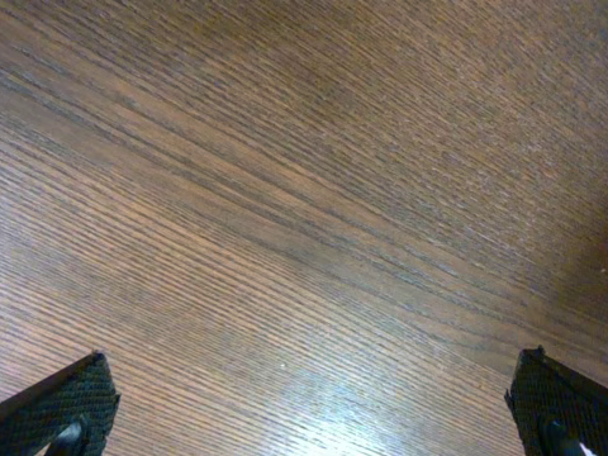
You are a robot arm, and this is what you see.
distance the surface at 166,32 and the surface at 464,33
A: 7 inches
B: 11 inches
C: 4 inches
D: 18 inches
C
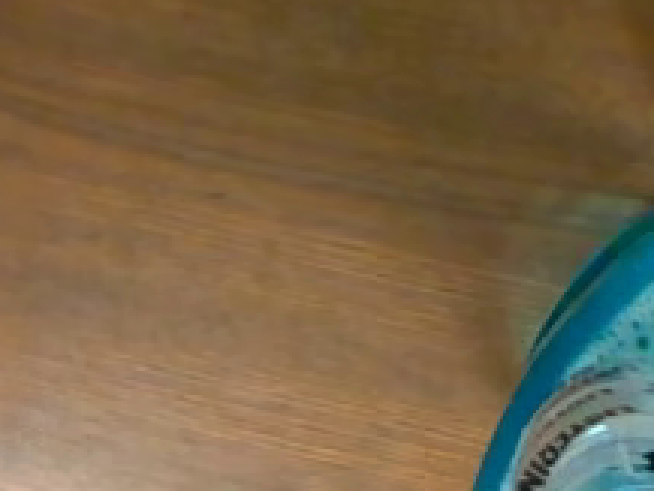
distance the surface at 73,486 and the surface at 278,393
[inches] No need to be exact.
3 inches.
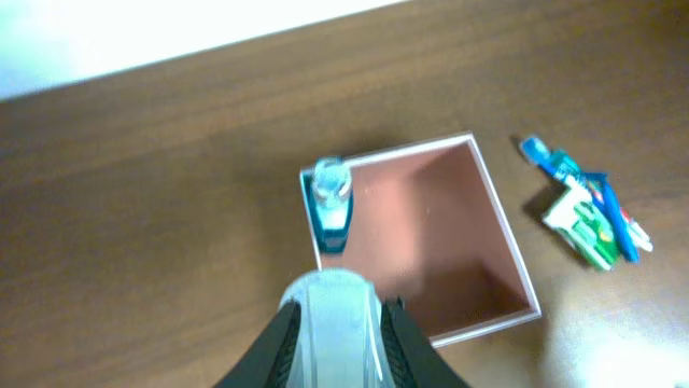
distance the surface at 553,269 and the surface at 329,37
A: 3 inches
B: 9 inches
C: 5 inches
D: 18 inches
D
